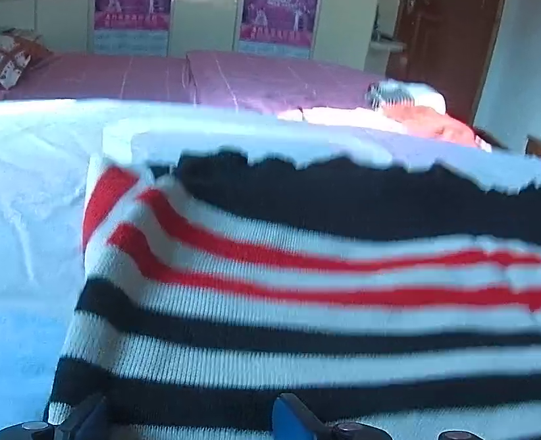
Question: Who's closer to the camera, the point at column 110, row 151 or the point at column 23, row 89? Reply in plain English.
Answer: The point at column 110, row 151, it seems.

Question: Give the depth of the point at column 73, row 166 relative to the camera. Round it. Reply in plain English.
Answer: That's 0.33 m.

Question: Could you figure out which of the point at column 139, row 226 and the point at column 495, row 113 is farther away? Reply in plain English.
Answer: The point at column 495, row 113 is more distant.

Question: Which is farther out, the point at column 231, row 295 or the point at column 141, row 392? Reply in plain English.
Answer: Farther: the point at column 231, row 295

